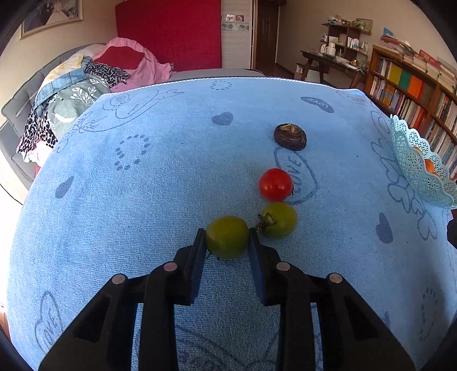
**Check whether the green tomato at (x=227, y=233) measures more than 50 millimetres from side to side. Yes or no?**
no

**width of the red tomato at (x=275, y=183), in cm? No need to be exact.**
about 3 centimetres

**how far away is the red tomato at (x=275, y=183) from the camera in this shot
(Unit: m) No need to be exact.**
about 0.14 metres

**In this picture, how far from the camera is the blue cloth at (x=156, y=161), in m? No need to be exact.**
about 0.18 metres

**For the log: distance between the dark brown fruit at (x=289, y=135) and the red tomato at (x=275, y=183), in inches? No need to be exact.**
about 3 inches

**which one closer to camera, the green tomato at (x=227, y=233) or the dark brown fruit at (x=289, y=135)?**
the green tomato

